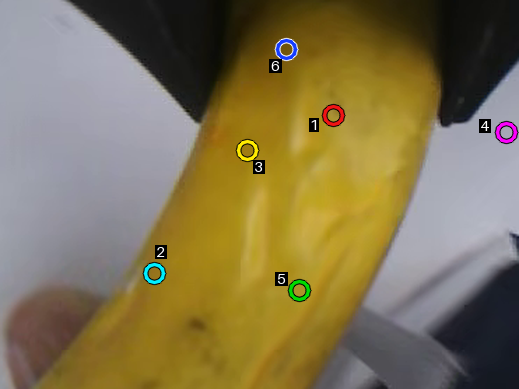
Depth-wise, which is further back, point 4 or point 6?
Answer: That would be point 4.
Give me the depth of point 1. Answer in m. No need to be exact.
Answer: I'd estimate 0.09m.
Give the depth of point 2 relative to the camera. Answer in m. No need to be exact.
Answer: About 0.10m from the camera.
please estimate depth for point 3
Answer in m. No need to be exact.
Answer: That's 0.10m.
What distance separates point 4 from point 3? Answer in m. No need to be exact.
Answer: Roughly 0.29m.
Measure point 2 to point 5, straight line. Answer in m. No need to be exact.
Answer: 0.02m or so.
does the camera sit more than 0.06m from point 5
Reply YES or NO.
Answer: YES
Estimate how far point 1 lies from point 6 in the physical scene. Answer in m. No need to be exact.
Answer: About 0.01m apart.
